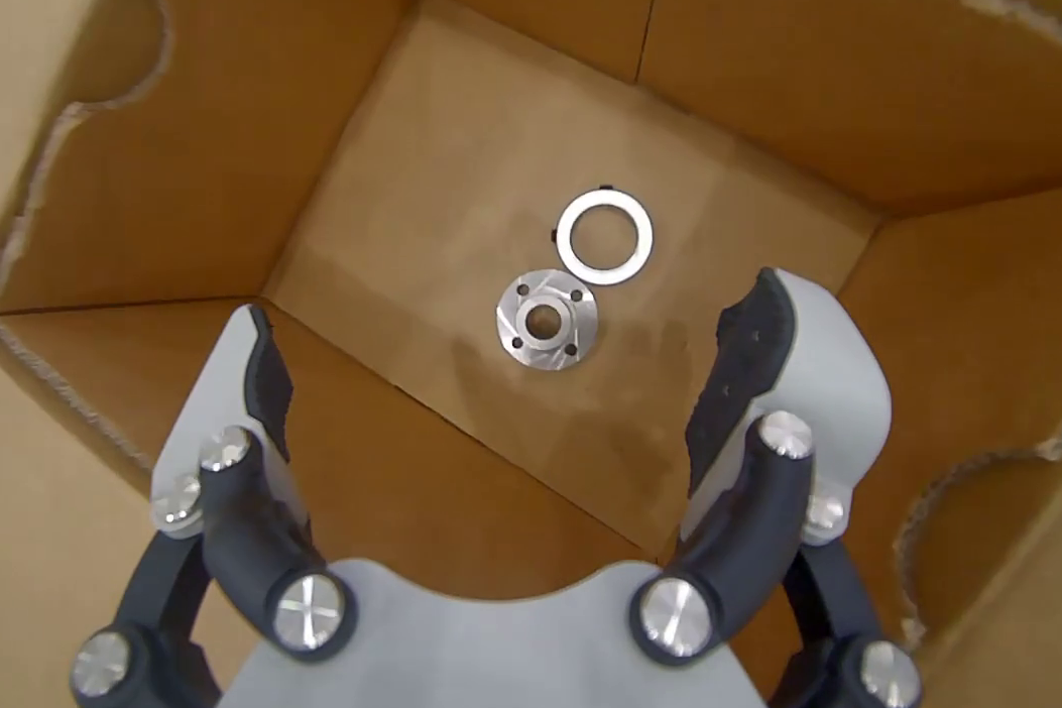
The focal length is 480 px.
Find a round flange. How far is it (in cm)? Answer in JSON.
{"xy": [549, 318], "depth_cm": 27.1}
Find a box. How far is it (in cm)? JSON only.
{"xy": [315, 44], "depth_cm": 23.9}
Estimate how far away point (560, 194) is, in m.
0.273
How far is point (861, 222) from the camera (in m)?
0.242
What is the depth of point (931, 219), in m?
0.201
